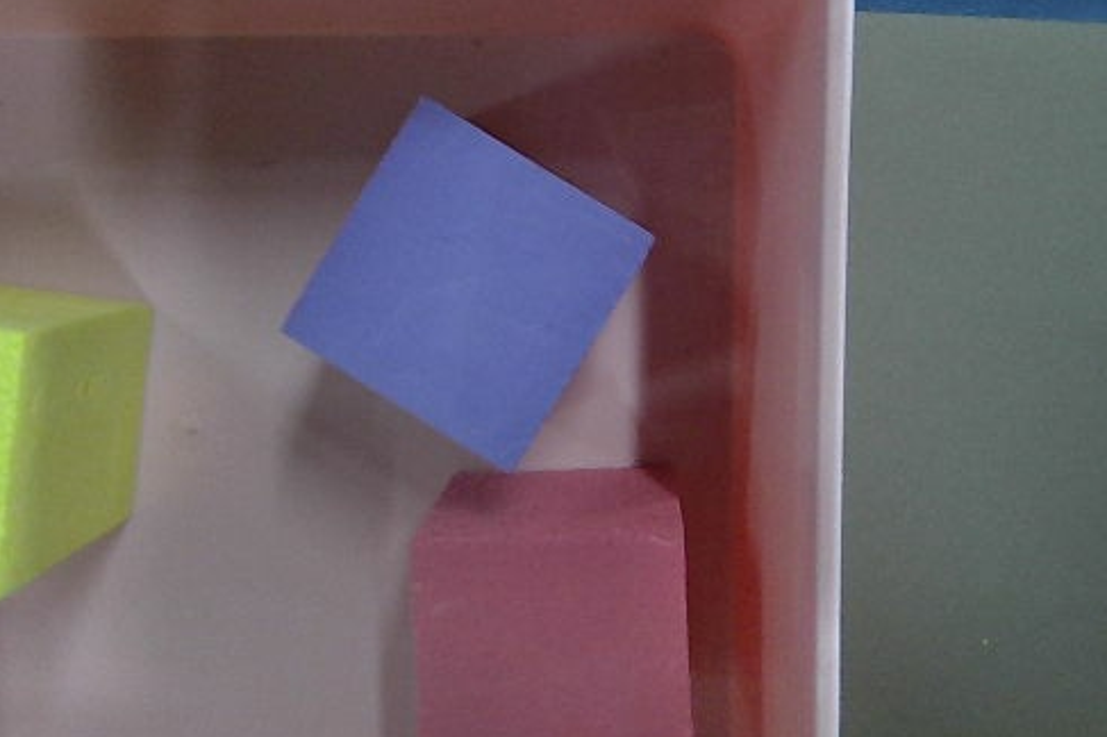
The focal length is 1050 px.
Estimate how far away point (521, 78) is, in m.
0.29
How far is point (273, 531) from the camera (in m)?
0.30
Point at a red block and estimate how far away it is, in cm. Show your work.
Location: (546, 572)
Edge pixels: (417, 632), (685, 624)
Span in pixels = √((685 - 417)² + (632 - 624)²) = 268 px
True span ≈ 5.9 cm
Distance from the camera = focal length × true span / span in pixels = 1050 × 5.9 / 268 = 23.1 cm
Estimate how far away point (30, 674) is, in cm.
30.2
